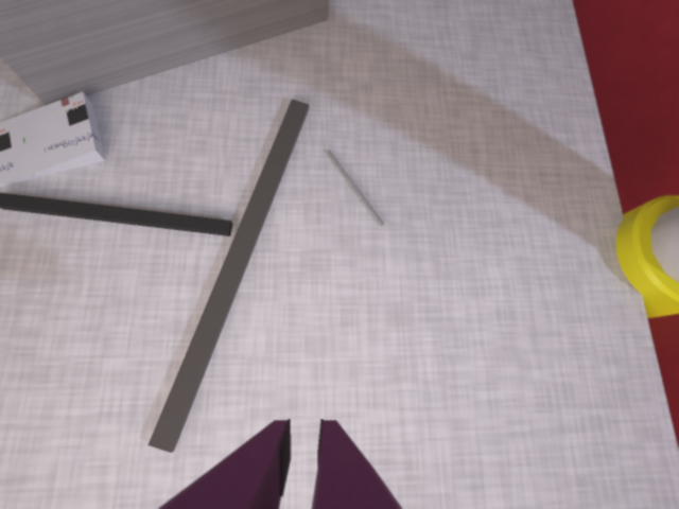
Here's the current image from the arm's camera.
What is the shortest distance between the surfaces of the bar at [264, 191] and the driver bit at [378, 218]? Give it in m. 0.026 meters
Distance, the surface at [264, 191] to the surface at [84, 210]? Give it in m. 0.126 meters
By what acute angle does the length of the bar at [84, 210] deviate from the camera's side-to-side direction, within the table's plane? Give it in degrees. 6 deg
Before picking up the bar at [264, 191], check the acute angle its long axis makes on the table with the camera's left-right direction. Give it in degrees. 73 deg
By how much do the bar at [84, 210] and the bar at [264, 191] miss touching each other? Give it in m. 0.004 meters
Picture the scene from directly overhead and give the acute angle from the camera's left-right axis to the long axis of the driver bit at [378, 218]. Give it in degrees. 56 deg
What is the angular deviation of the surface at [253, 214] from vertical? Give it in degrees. 90 deg
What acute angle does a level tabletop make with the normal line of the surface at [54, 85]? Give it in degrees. 0 deg
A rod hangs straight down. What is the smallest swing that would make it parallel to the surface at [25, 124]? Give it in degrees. 79 deg
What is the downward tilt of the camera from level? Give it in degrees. 72 deg
